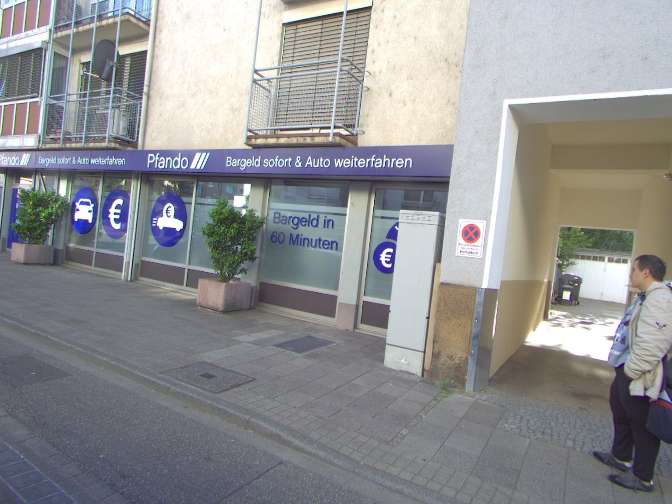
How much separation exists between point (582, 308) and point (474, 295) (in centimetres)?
1723

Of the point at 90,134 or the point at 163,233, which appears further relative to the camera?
the point at 90,134

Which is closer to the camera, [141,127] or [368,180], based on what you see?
[368,180]

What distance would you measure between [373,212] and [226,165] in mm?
3005

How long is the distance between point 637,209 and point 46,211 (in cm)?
1656

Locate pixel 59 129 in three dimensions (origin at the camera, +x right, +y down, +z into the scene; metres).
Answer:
(-6.87, -2.92, 10.90)

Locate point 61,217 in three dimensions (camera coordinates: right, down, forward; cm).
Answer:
(-733, -88, 1165)

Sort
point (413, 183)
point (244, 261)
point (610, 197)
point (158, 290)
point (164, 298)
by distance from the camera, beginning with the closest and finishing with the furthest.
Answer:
point (413, 183)
point (244, 261)
point (164, 298)
point (158, 290)
point (610, 197)

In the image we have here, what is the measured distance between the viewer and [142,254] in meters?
9.99

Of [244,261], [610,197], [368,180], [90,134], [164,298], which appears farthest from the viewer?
[610,197]

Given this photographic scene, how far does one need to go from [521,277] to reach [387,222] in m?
2.35

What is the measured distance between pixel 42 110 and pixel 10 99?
5.22 ft

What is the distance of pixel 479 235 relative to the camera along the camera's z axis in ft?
14.8

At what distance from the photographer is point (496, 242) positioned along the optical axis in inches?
175

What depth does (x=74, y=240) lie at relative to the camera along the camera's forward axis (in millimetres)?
12148

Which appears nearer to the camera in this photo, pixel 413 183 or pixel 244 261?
pixel 413 183

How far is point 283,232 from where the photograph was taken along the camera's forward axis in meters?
7.90

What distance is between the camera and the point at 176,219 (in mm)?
9431

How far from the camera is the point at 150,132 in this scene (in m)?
9.91

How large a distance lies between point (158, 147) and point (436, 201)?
20.8 ft

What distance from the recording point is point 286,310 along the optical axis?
7669 millimetres

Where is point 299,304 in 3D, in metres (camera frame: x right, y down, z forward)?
(-0.66, 0.93, 7.56)

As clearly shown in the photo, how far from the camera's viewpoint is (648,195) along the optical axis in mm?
10526
